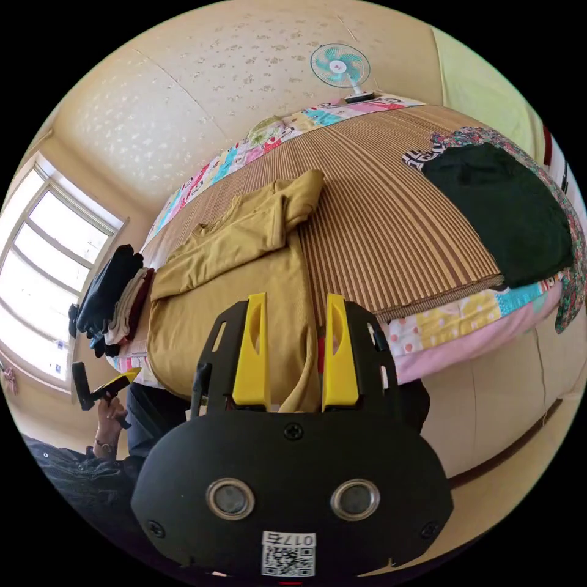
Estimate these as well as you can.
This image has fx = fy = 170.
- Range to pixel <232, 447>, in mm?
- about 38 millimeters
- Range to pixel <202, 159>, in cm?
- about 110.6 centimeters
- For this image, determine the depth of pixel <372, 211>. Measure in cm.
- about 24.3 centimeters
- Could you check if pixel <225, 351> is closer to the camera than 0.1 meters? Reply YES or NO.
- YES
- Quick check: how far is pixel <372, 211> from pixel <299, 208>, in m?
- about 0.121 meters
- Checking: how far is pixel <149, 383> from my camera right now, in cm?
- about 37.0 centimeters
